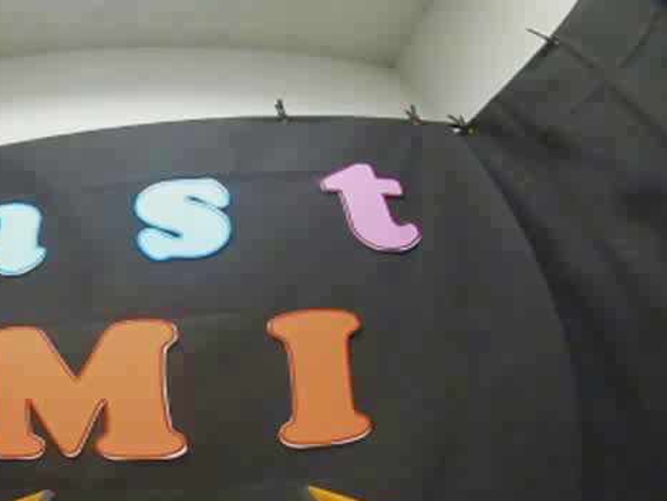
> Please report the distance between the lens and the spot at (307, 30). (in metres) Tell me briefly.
Relative to the camera, the spot at (307, 30) sits at a depth of 1.33 m.
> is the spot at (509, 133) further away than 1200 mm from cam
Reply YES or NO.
NO
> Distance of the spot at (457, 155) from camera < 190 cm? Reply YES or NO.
YES
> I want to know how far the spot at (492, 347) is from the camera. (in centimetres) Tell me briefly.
The spot at (492, 347) appears at a camera distance of 77 cm.
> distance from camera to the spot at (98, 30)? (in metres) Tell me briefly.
In camera coordinates, the spot at (98, 30) has a depth of 1.13 m.
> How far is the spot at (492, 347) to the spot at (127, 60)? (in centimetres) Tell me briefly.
distance from the spot at (492, 347) to the spot at (127, 60) is roughly 121 cm
